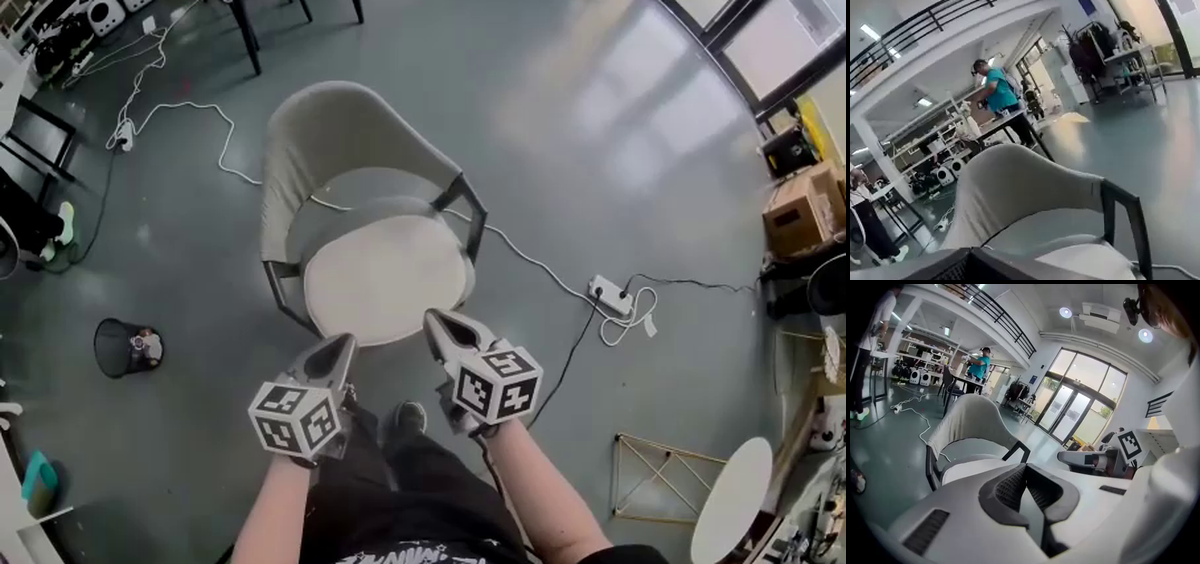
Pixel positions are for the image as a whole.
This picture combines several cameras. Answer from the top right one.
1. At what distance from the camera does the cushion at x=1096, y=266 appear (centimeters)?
36.9
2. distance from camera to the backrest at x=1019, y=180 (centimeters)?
53.9
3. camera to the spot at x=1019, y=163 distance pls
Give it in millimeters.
537
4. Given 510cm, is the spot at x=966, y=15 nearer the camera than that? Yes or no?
yes
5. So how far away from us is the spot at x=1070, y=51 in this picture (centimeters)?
343.7
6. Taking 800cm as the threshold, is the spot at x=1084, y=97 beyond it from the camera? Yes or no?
no
